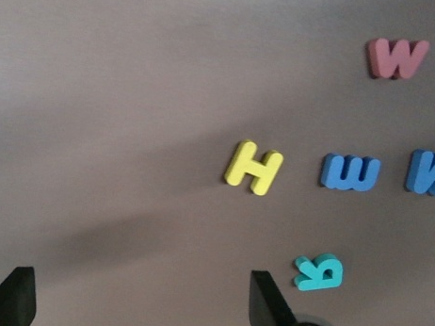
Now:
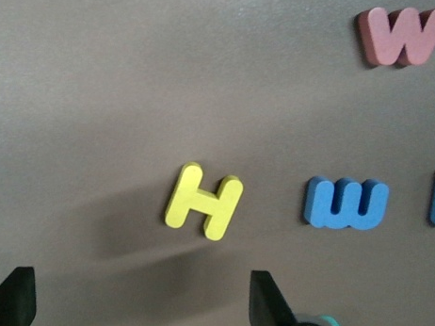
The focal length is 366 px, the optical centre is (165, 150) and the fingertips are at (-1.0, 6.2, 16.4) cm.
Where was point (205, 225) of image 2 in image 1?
[253, 184]
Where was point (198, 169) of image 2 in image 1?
[253, 144]
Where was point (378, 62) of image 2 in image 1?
[379, 75]
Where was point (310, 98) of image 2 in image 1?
[329, 96]
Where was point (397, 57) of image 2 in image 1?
[393, 72]
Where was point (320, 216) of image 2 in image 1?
[333, 180]
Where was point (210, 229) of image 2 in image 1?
[257, 187]
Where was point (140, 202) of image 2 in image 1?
[203, 162]
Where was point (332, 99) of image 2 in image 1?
[345, 98]
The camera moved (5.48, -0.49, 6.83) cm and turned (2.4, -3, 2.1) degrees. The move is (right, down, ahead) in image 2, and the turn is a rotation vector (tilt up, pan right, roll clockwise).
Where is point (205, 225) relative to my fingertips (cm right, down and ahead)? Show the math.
Same point in image 1: (253, 184)
Lens distortion: small
Without the rotation = (253, 184) rotated by (-2.4, 3, -2.1) degrees = (276, 196)
Disparity in x = 276 - 205 = 71 px
Pixels from centre = 276 - 165 = 111 px
Depth = (focal length * move right - pixels from centre * move ahead) / disparity = (366 * 5.48 - 111 * 6.83) / 71 = (2005.68 - 758.13) / 71 = 1247.55 / 71 = 17.6 cm
Right of the camera = (x - centre x) * depth / focal length = (205 - 165) * 17.6 / 366 = 1.9 cm
Down from the camera = (y - centre y) * depth / focal length = (225 - 150) * 17.6 / 366 = 3.6 cm
From the fingertips = (right, down, depth) - fingertips = (1.9, 3.6, 17.6) - (-1.0, 6.2, 16.4) = (2.9, -2.6, 1.2) cm
Between the fingers? no
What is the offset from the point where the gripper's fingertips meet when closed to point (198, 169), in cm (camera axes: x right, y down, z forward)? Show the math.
Same point in image 1: (253, 144)
Lens distortion: small
Without the rotation = (253, 144) rotated by (-2.4, 3, -2.1) degrees = (274, 156)
Disparity in x = 274 - 198 = 76 px
Pixels from centre = 274 - 165 = 109 px
Depth = (focal length * move right - pixels from centre * move ahead) / disparity = (366 * 5.48 - 109 * 6.83) / 76 = (2005.68 - 744.47) / 76 = 1261.21 / 76 = 16.6 cm
Right of the camera = (x - centre x) * depth / focal length = (198 - 165) * 16.6 / 366 = 1.5 cm
Down from the camera = (y - centre y) * depth / focal length = (169 - 150) * 16.6 / 366 = 0.9 cm
From the fingertips = (right, down, depth) - fingertips = (1.5, 0.9, 16.6) - (-1.0, 6.2, 16.4) = (2.5, -5.3, 0.2) cm
Between the fingers? no
